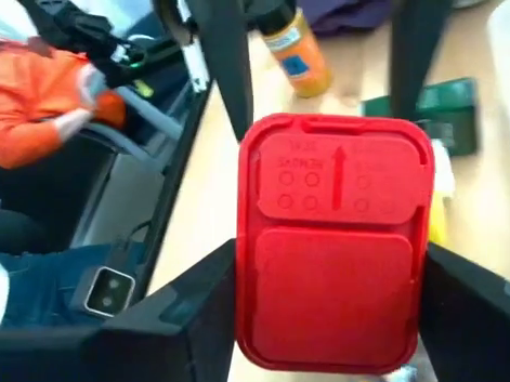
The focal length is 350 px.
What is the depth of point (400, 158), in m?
0.083
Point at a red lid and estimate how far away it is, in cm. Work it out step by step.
Pixel: (334, 240)
Opposite edges: (236, 239), (425, 248)
Apparent size = sqrt((425 - 236)**2 + (248 - 239)**2) = 189 px
Real size ~ 4.7 cm
Distance = focal length * real size / apparent size = 350 * 4.7 / 189 = 8.7 cm
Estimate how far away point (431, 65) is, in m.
0.124
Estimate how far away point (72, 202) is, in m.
1.884
